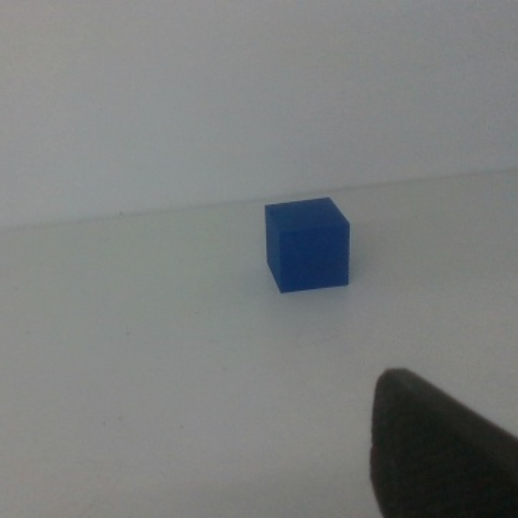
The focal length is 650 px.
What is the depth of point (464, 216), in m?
0.57
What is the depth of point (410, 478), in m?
0.10
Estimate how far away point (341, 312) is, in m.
0.46
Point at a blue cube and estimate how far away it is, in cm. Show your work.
Location: (308, 232)
Edges: (303, 201), (313, 289)
Span in pixels = √((313 − 303)² + (289 − 201)²) = 89 px
True span ≈ 6.8 cm
Distance from the camera = focal length × true span ÷ span in pixels = 650 × 6.8 ÷ 89 = 49.7 cm
